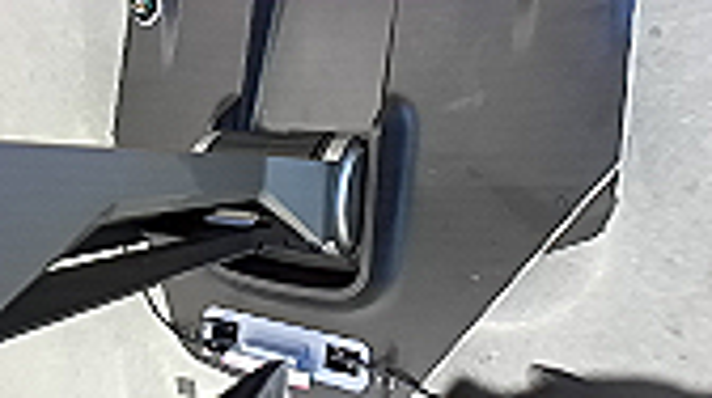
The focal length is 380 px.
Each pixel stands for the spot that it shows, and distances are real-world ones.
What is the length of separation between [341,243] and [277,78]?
27.0 centimetres

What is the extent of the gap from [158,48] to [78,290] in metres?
0.47

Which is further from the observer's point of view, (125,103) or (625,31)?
(125,103)

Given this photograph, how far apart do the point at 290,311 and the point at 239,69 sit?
309 millimetres

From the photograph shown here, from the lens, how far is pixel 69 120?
997 millimetres

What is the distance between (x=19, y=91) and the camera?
3.516 ft

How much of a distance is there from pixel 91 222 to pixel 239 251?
4.61 inches

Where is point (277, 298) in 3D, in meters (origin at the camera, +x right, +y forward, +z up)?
(-0.091, 0.452, -0.118)

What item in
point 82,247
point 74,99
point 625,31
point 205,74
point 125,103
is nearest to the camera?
point 82,247

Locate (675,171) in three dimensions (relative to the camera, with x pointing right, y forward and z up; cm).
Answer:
(48.0, 56.9, 4.1)

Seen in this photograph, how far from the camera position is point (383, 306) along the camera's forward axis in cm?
39.9

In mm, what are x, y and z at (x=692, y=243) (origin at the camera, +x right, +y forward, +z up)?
(507, 571, -67)

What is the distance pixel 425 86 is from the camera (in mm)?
401

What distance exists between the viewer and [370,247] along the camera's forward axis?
38.0 cm

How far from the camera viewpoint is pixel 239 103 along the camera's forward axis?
1.601 ft

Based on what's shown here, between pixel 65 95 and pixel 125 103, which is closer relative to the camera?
pixel 125 103

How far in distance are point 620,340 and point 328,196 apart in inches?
22.61

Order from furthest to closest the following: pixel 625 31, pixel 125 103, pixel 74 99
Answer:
pixel 74 99 > pixel 125 103 > pixel 625 31

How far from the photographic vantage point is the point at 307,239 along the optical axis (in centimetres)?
32.0

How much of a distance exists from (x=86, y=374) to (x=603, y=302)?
1.26 m

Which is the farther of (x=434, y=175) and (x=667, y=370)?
(x=667, y=370)

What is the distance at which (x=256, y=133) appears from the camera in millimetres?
407

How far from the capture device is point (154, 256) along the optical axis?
0.704 ft
